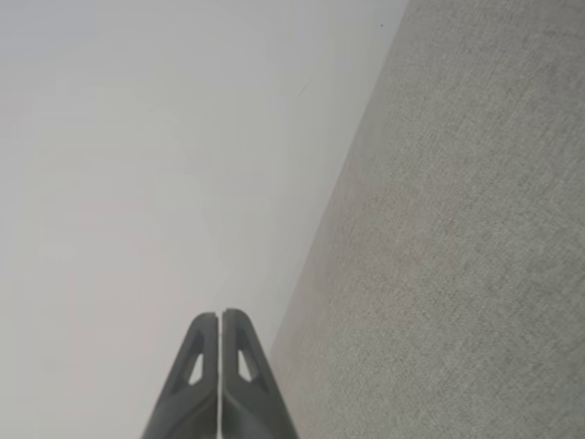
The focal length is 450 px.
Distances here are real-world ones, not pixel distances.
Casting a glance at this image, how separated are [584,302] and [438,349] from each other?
0.073 meters

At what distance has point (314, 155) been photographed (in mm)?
565

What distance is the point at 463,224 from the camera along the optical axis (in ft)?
0.750

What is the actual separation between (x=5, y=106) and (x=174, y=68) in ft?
0.609

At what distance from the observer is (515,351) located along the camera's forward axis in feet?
0.606

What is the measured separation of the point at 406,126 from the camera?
0.307 metres

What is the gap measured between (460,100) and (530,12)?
0.049m

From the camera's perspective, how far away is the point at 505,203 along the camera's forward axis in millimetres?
208

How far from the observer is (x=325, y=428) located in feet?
1.000

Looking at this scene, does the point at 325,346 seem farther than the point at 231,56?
No

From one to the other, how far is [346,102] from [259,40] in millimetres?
129

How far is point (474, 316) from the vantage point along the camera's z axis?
20.7 cm

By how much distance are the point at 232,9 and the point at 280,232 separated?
266 millimetres

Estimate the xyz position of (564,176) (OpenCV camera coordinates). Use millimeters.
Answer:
(100, -16, 185)

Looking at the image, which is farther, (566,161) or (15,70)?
(15,70)

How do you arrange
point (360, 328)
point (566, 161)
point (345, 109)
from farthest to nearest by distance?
point (345, 109)
point (360, 328)
point (566, 161)

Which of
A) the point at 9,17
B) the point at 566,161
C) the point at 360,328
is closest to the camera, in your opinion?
the point at 566,161

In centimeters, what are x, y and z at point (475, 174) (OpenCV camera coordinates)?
(8.5, -2.1, 23.1)

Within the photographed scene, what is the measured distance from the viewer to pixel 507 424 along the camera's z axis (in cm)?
18.0

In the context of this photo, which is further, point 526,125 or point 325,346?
point 325,346

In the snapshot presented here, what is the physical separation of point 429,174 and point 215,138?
1.002ft

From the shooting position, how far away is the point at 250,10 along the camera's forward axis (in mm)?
488

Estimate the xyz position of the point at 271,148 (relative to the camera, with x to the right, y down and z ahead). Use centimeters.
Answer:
(-2.6, -8.3, 54.1)
